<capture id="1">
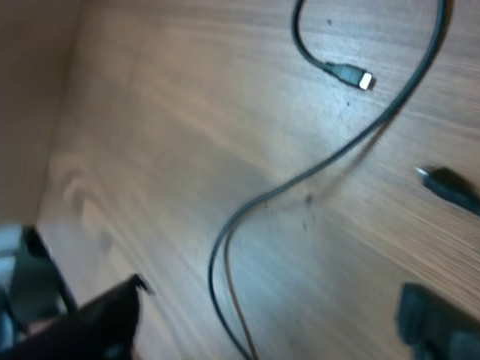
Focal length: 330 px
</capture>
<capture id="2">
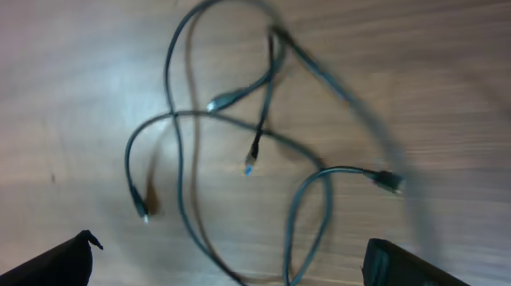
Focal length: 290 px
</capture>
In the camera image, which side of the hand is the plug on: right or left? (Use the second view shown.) Right
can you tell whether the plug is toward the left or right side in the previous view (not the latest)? Right
